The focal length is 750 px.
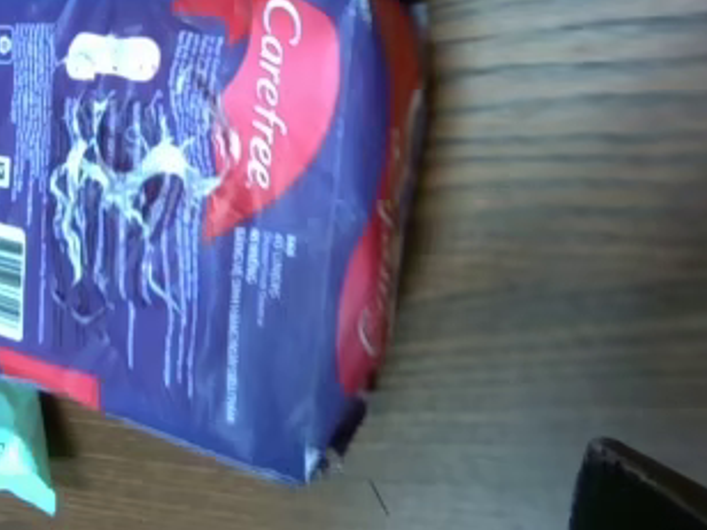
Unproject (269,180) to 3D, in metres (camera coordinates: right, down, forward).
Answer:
(-0.019, -0.019, 0.165)

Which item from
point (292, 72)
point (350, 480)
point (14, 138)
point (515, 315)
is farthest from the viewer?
point (350, 480)

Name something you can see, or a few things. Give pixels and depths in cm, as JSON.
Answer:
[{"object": "table", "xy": [676, 72], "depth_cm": 18.9}, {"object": "purple pack", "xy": [173, 186], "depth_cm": 17.0}]

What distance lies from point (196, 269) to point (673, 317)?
0.118m

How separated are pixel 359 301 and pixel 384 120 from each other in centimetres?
4.1

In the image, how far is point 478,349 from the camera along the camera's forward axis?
8.61 inches

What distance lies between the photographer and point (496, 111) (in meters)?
0.203

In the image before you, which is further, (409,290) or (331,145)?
(409,290)

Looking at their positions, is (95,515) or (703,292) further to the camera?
(95,515)

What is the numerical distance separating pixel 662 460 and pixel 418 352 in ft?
0.213

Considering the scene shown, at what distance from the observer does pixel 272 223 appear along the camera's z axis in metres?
0.167

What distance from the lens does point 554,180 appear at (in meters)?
0.202

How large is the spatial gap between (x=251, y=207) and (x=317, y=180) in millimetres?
17

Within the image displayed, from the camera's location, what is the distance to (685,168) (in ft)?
0.633

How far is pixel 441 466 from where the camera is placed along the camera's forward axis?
23.0 centimetres

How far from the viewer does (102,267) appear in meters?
0.181

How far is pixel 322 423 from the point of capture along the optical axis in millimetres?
176

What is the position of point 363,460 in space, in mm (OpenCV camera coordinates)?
(2, 59, 238)
